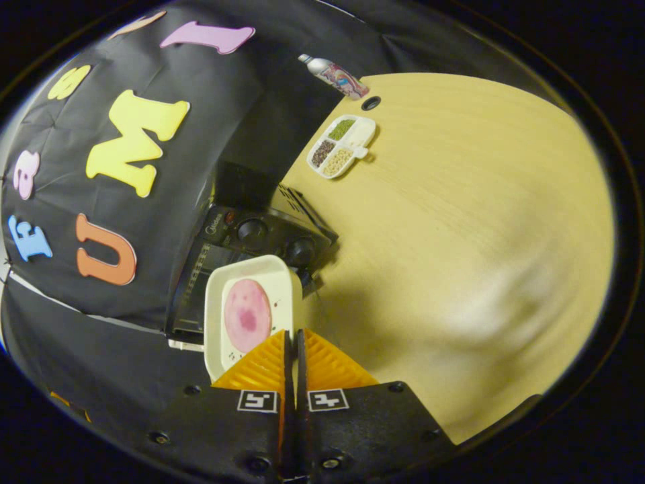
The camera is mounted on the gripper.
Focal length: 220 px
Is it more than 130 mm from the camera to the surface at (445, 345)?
Yes.
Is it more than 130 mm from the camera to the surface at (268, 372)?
No.
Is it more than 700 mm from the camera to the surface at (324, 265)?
No.
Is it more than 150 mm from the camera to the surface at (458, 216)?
Yes.
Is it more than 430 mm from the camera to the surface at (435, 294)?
No.
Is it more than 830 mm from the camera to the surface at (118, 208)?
No.
